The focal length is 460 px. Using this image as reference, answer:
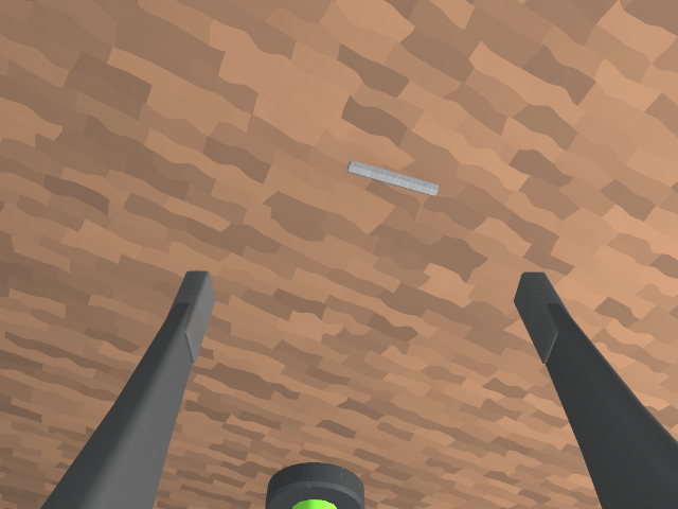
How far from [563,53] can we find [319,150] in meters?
0.125

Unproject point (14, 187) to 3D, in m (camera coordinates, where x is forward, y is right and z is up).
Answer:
(0.255, -0.182, 0.038)

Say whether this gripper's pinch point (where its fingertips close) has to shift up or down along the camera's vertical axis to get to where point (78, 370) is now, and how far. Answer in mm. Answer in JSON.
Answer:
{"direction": "down", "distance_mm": 75}

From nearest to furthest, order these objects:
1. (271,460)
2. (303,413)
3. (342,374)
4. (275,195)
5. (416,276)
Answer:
(275,195) < (416,276) < (342,374) < (303,413) < (271,460)

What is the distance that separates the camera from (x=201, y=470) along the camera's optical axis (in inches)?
16.09

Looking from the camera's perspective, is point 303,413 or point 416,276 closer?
point 416,276

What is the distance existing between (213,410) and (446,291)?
0.208m

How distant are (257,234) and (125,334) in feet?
0.424

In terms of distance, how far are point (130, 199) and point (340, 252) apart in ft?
0.408

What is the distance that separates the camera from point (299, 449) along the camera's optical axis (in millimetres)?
389

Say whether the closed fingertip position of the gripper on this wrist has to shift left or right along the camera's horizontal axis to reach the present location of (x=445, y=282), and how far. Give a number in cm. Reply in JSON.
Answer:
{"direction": "right", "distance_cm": 5.9}

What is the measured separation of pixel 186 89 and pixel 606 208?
0.236m

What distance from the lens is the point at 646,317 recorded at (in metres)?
0.304

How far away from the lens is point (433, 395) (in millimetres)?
349

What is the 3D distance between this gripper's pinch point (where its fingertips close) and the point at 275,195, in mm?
123

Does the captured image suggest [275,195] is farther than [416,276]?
No

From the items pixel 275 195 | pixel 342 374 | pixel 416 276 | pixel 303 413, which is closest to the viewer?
pixel 275 195

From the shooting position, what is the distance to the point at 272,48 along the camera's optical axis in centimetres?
21.4

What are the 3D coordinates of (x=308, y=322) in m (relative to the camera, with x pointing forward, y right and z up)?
(0.309, -0.020, -0.046)

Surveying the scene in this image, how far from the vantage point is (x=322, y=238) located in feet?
0.892

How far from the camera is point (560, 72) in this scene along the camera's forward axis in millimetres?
219

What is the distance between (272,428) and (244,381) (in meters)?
0.060

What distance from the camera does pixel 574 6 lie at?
8.00 inches

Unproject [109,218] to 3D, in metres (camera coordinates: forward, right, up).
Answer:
(0.266, -0.134, 0.021)

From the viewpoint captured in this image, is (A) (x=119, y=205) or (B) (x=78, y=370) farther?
(B) (x=78, y=370)

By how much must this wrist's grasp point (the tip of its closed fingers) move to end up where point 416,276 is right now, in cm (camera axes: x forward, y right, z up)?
(13.6, 4.0, -0.3)

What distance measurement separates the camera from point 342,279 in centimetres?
28.9
